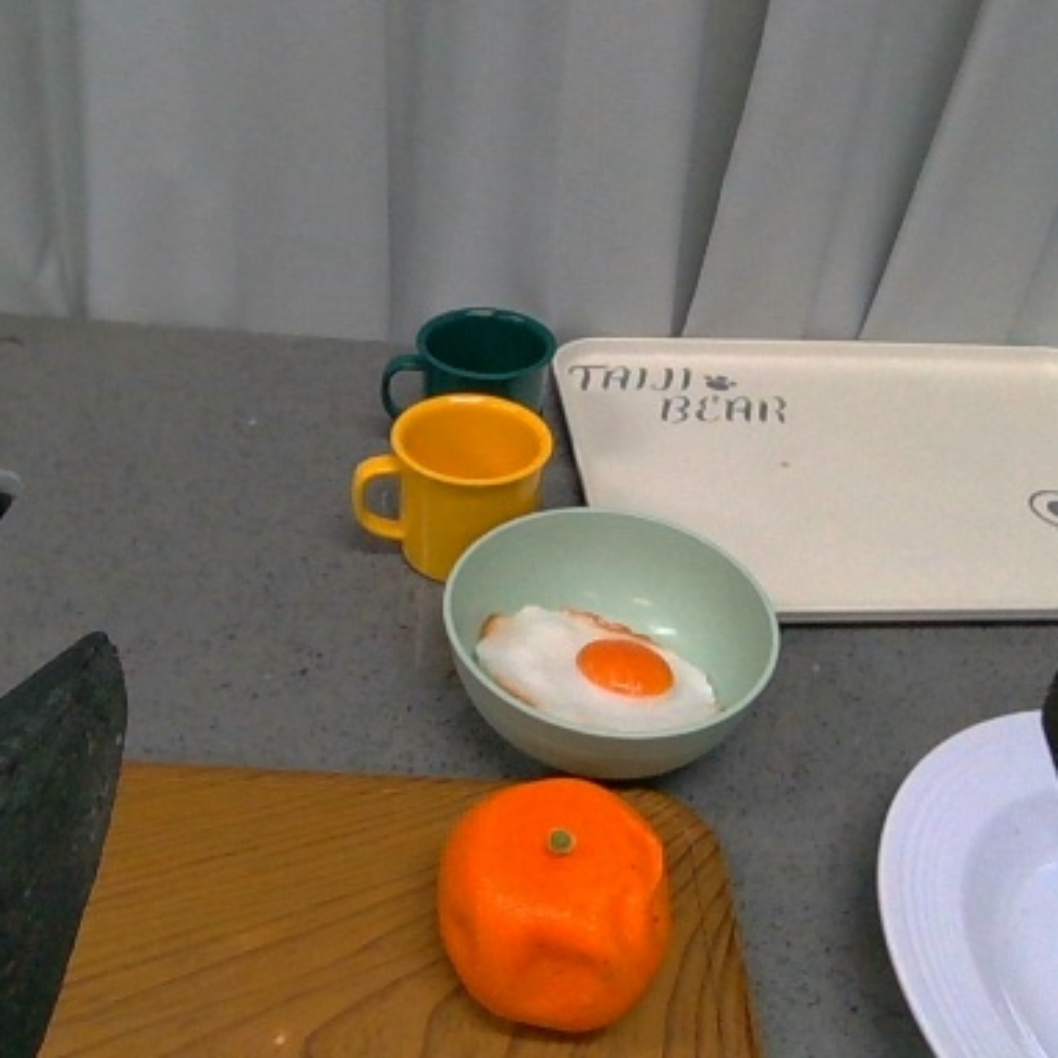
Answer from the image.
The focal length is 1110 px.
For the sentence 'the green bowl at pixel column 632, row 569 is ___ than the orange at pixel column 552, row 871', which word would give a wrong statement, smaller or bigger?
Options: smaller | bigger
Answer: smaller
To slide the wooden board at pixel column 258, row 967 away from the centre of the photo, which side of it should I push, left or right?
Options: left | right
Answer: right
